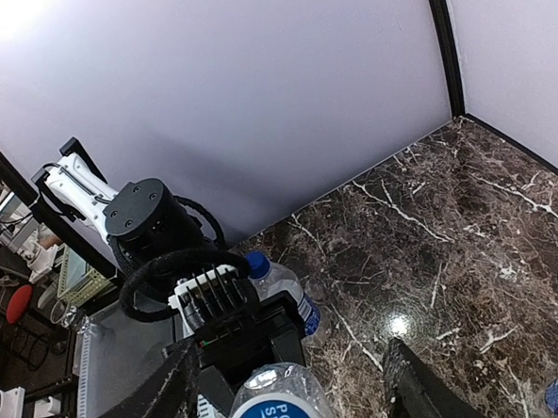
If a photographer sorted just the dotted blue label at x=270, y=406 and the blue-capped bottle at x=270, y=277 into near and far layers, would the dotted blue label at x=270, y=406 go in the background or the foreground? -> the foreground
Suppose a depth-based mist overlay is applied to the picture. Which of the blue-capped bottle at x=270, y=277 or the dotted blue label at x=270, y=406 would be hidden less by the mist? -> the dotted blue label
